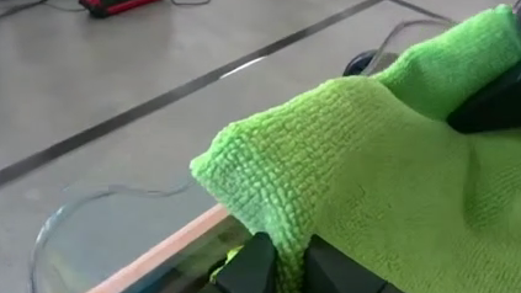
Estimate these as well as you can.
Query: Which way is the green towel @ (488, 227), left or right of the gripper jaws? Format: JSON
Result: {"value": "right"}
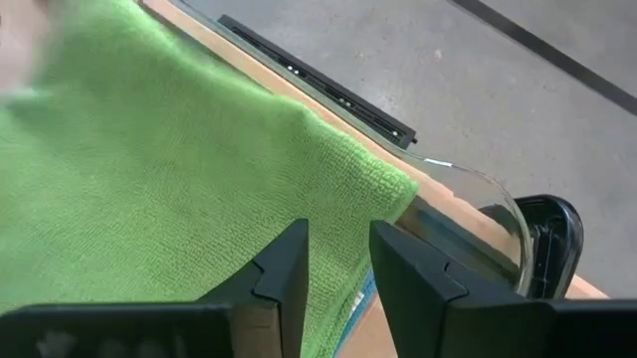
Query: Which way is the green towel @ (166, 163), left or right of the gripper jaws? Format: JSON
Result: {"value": "left"}
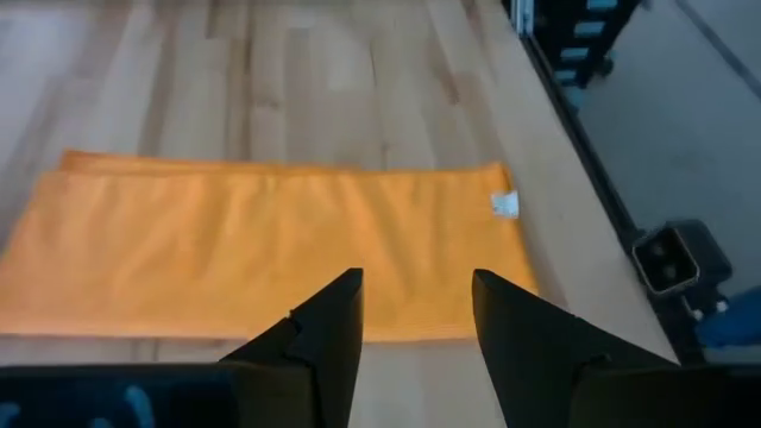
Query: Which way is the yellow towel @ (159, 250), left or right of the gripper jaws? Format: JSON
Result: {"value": "left"}
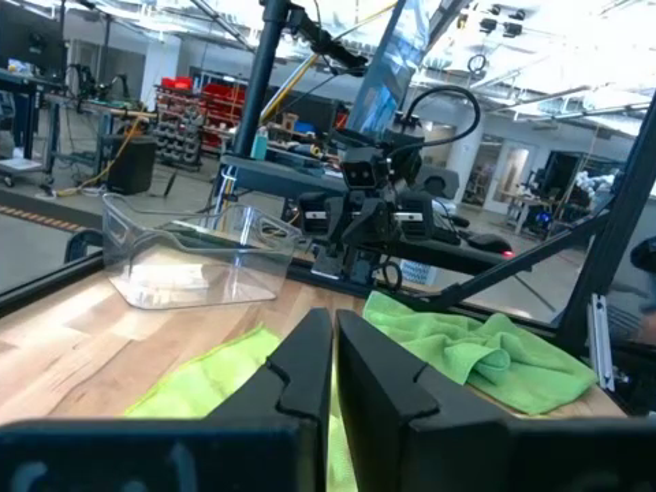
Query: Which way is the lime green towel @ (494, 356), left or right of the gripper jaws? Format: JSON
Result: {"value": "right"}
